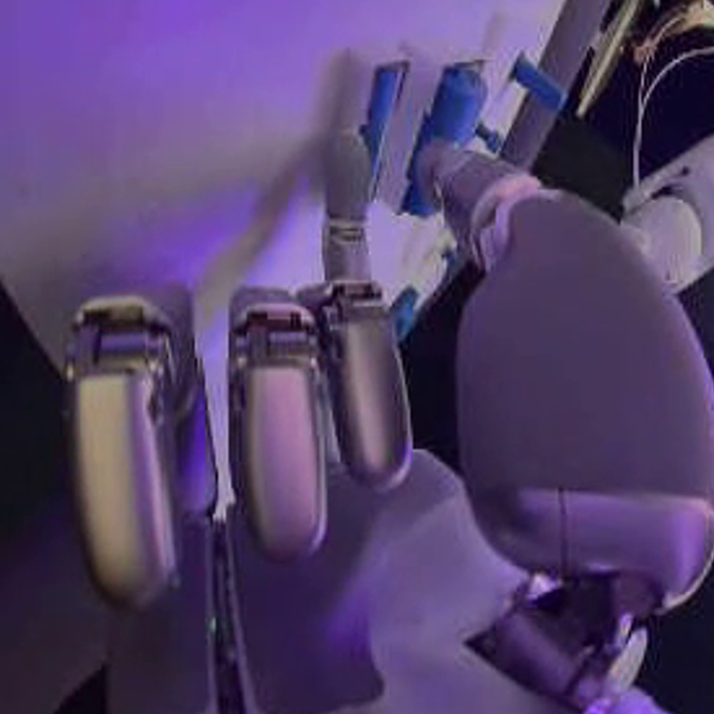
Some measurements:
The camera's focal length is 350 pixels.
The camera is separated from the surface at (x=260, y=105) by 0.086 m.
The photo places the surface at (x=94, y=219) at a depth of 0.070 m.
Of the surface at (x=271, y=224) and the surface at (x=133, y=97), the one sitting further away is the surface at (x=271, y=224).
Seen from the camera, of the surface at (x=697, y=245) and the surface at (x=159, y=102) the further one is the surface at (x=697, y=245).
